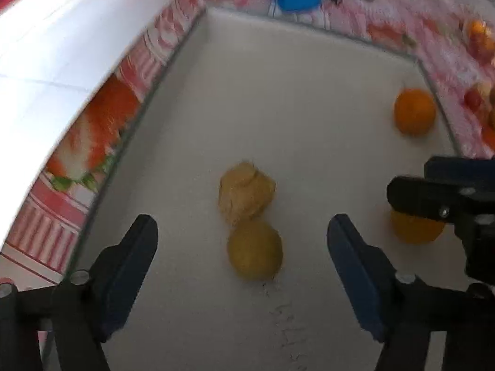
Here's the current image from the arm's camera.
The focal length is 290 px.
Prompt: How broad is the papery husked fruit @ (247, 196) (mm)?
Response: About 27 millimetres.

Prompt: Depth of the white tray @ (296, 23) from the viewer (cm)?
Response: The camera is 23.5 centimetres from the white tray @ (296, 23).

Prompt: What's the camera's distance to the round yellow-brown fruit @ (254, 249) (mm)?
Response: Its depth is about 120 millimetres.

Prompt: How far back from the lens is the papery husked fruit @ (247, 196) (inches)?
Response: Around 5.2 inches.

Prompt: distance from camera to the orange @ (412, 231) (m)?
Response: Approximately 0.134 metres.

